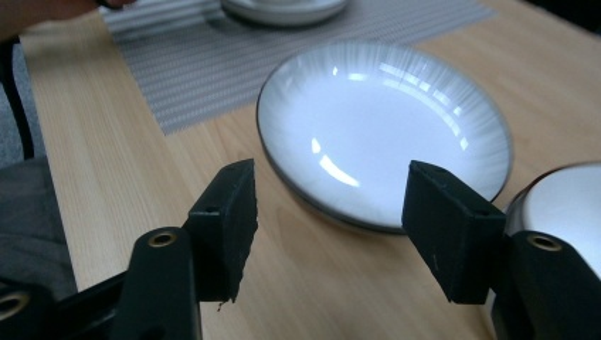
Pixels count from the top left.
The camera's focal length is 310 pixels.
[INFO] 3D dist the small bowl located at 567,206 to point 540,27: 37 cm
[INFO] point 522,261/the small bowl located at 567,206 closer to camera: point 522,261
[INFO] viewer distance to point 135,115: 26 cm
